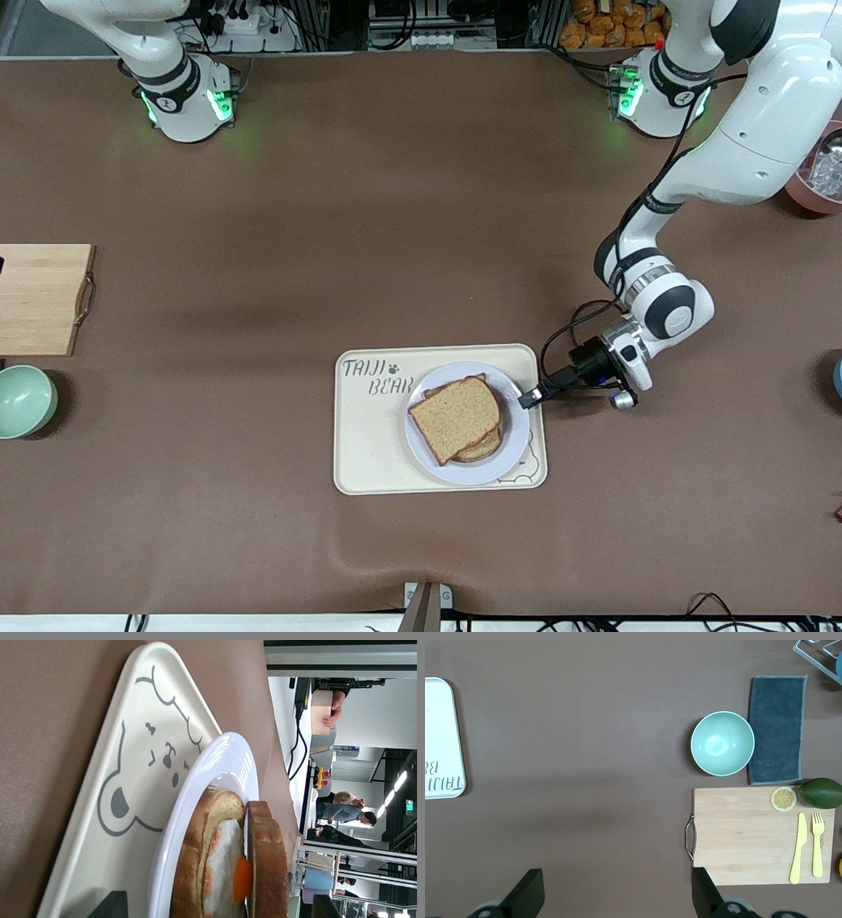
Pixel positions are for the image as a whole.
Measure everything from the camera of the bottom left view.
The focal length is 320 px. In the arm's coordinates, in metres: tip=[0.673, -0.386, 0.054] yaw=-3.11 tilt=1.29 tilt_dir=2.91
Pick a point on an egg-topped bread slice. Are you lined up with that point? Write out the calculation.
Egg-topped bread slice: pixel (203, 893)
Spot straight below the gripper: (172, 900)
Gap right in the image ≈ 0.028 m
Gap up in the image ≈ -0.015 m (measured parallel to the ground, though from here the point appears above the landing spot)
Image right, in the arm's axes = (cos(yaw), sin(yaw)) = (cos(-3.11), sin(-3.11)) = (-1.000, -0.032)
Image up, in the arm's axes = (-sin(yaw), cos(yaw)) = (0.032, -1.000)
Move = gap right × image right + gap up × image up = 0.028 × (-1.000, -0.032) + (-0.015) × (0.032, -1.000) = (-0.028, 0.014) m
New position = tip + move = (0.673, -0.386) + (-0.028, 0.014) = (0.645, -0.372) m
Length of the move = √((-0.028)² + 0.014²) = 0.031 m
Lined up (within 0.02 m)? 0.031 ≥ 0.02, so no
